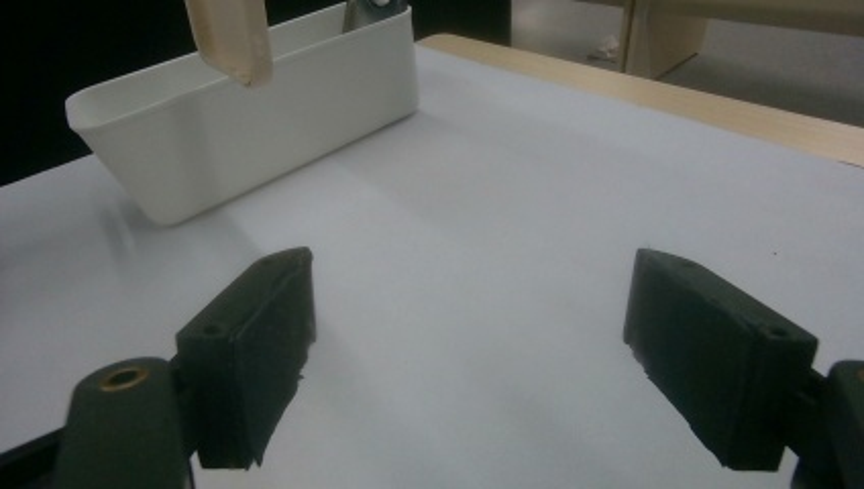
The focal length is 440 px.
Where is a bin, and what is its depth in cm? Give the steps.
Position in the image: (245, 117)
Opposite edges: (104, 164), (415, 60)
Apparent size = sqrt((415 - 104)**2 + (164 - 60)**2) = 328 px
Actual size ~ 26.0 cm
Distance from the camera = focal length * actual size / apparent size = 440 * 26.0 / 328 = 34.9 cm
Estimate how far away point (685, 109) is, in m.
0.42
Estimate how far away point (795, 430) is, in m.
0.07
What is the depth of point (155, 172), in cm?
32.1
